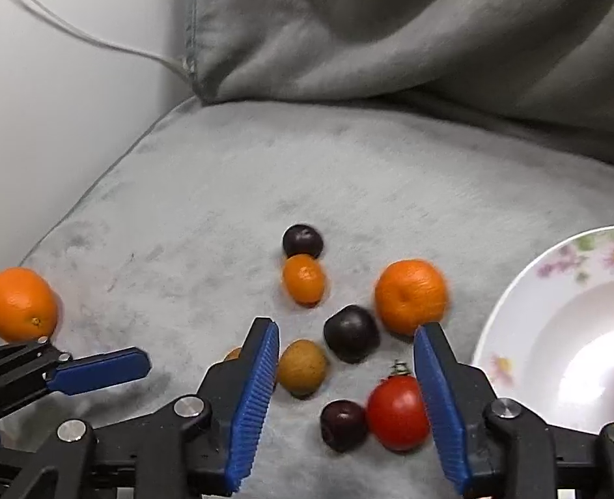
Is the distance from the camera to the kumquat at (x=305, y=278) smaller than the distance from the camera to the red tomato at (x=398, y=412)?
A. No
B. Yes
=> A.
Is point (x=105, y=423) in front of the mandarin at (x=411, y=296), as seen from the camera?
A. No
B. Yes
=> A.
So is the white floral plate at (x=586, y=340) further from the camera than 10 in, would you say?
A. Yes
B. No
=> B.
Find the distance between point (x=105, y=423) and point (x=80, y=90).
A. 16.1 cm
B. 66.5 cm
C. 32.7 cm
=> C.
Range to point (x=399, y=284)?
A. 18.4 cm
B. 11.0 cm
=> A.
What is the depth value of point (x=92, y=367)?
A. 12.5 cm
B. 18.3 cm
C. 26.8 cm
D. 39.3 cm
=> B.
